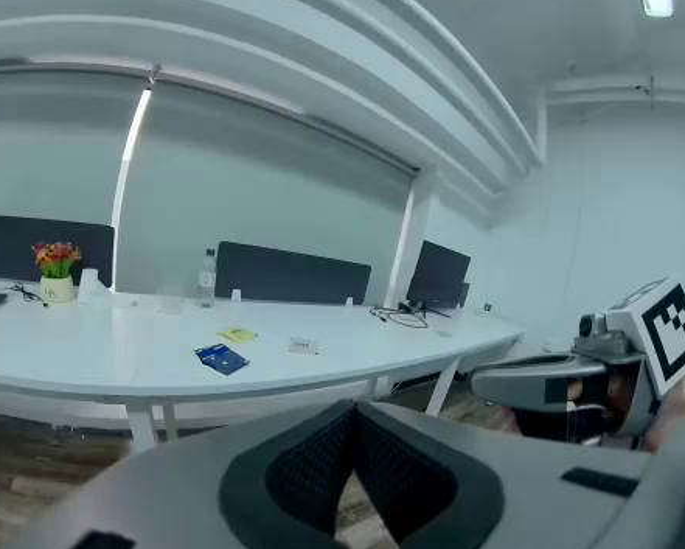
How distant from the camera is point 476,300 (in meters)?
2.129

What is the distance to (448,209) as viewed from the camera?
1.705m

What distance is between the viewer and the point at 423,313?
1.489m

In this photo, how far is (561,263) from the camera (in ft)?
4.985

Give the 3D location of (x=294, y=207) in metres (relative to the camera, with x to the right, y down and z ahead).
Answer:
(-0.275, -0.382, 1.309)

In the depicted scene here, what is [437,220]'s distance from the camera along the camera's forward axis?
1.654m

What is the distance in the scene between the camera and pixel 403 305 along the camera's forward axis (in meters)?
1.453

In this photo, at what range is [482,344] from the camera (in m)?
1.093

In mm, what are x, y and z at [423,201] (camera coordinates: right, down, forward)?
(593, -548, 1651)

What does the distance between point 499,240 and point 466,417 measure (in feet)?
5.359

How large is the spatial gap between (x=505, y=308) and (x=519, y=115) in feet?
6.126

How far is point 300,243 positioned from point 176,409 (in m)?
1.141

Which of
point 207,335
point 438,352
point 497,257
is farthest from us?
point 497,257

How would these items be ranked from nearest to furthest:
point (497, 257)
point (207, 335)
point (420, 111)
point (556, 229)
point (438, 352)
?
1. point (207, 335)
2. point (438, 352)
3. point (420, 111)
4. point (556, 229)
5. point (497, 257)

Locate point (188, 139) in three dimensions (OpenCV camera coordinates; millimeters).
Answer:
(-754, -671, 963)

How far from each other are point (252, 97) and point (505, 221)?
2.278 metres

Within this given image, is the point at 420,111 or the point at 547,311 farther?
the point at 547,311

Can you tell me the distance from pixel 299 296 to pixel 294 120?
98.2 centimetres

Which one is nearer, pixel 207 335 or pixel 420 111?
pixel 207 335

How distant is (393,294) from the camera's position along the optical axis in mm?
1773

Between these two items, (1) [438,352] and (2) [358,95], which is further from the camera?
(2) [358,95]

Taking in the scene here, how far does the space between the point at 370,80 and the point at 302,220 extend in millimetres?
885

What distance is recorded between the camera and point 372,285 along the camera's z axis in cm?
170.6
